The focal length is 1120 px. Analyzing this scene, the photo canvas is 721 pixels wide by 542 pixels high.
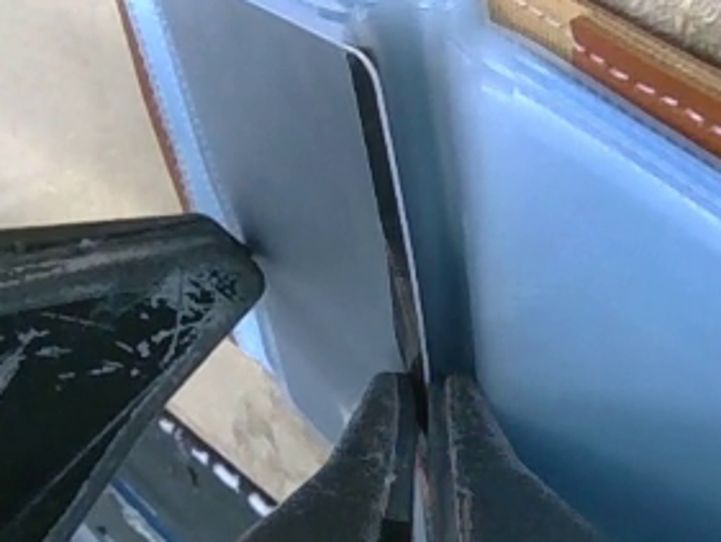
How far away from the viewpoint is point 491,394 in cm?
13.6

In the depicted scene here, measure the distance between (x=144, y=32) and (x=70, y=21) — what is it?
0.069 m

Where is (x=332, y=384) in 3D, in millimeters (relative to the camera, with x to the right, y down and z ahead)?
(-4, 17, 174)

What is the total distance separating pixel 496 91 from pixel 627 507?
48mm

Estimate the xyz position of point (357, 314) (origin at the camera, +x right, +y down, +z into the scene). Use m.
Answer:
(0.000, 0.006, 0.153)

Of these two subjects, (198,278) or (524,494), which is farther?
(198,278)

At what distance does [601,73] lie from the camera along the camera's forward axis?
0.100 metres

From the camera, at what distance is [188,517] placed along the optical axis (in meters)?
0.338

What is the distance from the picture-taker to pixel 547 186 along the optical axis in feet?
0.354

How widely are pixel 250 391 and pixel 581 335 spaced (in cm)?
14.3

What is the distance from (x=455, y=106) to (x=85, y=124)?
159 mm

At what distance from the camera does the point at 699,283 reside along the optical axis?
0.095 metres

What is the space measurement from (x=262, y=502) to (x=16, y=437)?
4.45 inches

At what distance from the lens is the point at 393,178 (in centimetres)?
12.6

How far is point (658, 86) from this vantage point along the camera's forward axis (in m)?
0.095

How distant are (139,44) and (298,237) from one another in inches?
1.71

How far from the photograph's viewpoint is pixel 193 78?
163mm

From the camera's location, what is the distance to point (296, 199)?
0.503 ft

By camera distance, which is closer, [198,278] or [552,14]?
[552,14]

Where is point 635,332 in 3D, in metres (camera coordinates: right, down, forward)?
(0.026, 0.006, 0.106)
